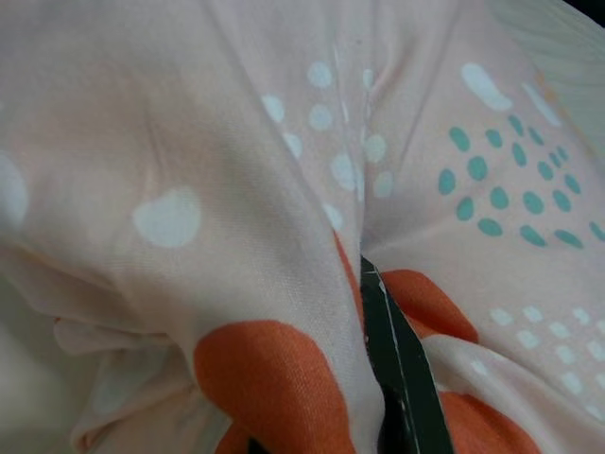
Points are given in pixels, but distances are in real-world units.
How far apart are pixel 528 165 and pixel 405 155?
0.138 feet

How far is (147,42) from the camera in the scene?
0.203 ft

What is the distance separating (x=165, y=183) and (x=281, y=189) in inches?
0.72

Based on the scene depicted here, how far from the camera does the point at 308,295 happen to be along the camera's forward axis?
6.0 cm

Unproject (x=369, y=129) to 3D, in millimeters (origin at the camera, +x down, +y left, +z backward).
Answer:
(-24, -16, -95)

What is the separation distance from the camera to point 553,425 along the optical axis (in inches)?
3.67

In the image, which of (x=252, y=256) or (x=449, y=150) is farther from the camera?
(x=449, y=150)

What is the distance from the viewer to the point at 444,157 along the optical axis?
103 millimetres

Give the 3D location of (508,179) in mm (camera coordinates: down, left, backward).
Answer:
(-14, -58, -110)

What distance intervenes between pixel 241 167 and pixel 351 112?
3.8cm

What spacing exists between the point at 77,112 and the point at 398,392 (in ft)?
0.226

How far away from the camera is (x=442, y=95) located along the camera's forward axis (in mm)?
105

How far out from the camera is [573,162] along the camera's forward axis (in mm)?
124

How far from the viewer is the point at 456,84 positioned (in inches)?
4.26

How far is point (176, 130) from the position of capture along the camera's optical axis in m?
0.061

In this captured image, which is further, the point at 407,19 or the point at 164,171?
the point at 407,19

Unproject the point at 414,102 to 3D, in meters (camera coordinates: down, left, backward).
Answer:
(-0.033, -0.029, -0.101)

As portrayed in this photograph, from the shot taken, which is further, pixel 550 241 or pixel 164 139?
pixel 550 241

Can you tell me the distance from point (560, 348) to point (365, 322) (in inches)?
2.67

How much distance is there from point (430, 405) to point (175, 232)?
0.164 ft

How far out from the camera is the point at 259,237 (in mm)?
61
